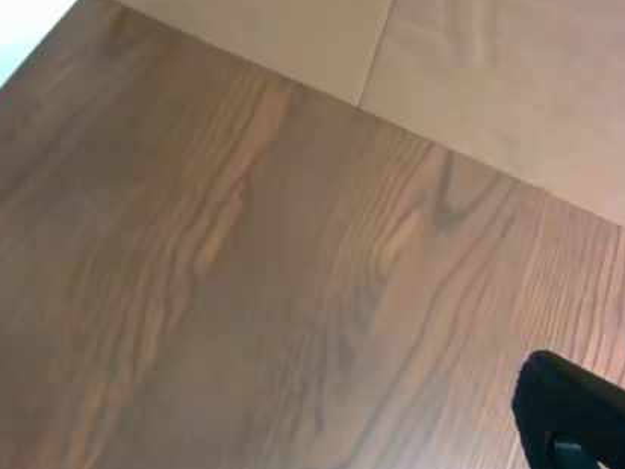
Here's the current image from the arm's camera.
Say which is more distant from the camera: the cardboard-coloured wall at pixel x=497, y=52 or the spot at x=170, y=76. the spot at x=170, y=76
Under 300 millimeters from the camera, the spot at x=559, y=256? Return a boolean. false
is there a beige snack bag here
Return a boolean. false
